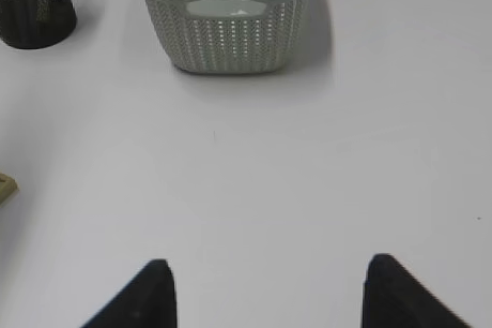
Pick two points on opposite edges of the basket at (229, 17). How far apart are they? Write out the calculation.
Physical size ≈ 12.9 cm
Edge pixels: (150, 12), (304, 12)
Size in pixels = 304 - 150 = 154 px
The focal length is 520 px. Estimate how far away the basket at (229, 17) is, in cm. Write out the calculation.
Depth = focal length · physical size / size in pixels = 520 · 12.9 / 154 = 43.6 cm
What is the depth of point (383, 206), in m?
0.399
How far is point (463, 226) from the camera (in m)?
0.388
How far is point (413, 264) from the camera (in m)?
0.369
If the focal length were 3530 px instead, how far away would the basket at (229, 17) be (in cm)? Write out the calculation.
Depth = focal length · physical size / size in pixels = 3530 · 12.9 / 154 = 295.7 cm
